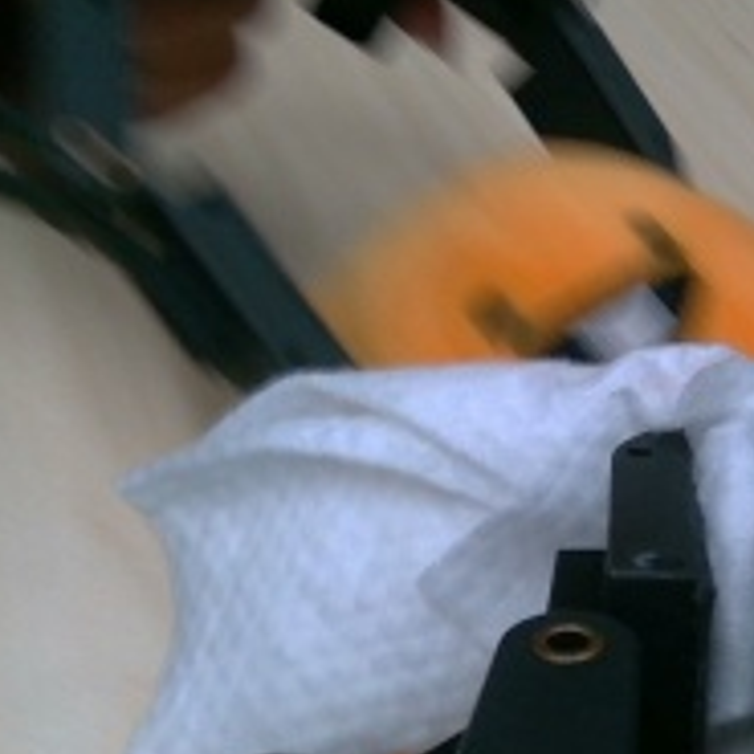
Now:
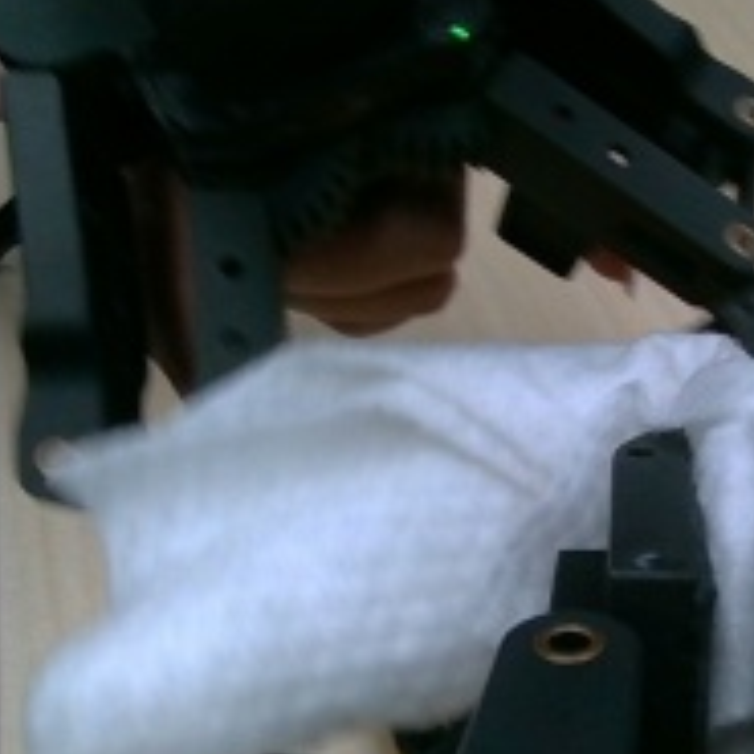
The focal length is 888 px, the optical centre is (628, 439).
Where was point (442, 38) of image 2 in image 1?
out of view
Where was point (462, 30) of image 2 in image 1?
out of view
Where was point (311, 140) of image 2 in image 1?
out of view
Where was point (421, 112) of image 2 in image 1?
out of view
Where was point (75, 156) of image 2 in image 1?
out of view
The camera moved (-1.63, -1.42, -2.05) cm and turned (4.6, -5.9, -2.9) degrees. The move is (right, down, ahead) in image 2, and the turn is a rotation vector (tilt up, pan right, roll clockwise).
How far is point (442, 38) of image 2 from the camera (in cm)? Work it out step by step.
Match in image 1: out of view, so can't triangulate
Estimated depth: about 11.7 cm
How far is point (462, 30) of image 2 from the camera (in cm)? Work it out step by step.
Match in image 1: out of view, so can't triangulate
Estimated depth: about 11.7 cm
